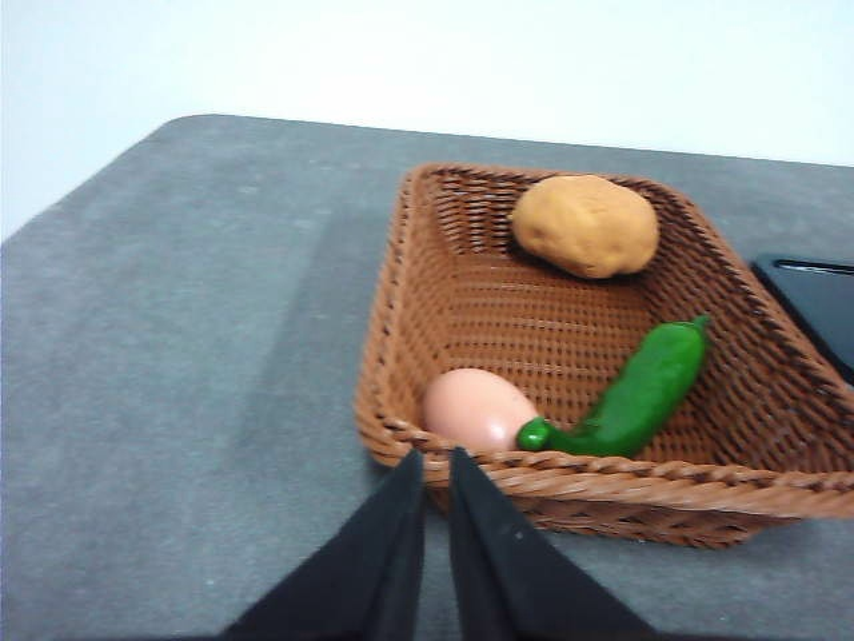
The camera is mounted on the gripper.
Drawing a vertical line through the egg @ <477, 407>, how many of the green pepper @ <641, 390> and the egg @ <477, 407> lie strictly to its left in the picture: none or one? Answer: none
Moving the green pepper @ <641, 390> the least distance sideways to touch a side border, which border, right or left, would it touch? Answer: right
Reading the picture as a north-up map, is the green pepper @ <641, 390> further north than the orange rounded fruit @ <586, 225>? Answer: no
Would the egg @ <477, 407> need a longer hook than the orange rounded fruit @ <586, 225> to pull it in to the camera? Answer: no
